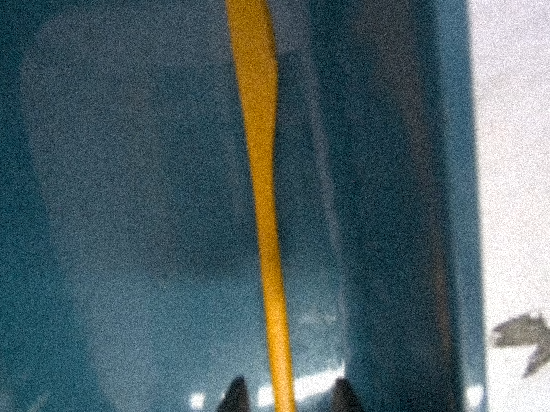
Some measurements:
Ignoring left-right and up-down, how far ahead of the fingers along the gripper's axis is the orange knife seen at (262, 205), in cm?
~4.1 cm
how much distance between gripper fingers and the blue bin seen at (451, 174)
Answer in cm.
~7.4 cm
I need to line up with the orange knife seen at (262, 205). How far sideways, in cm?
0.9 cm left
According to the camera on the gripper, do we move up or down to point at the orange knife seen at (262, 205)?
up
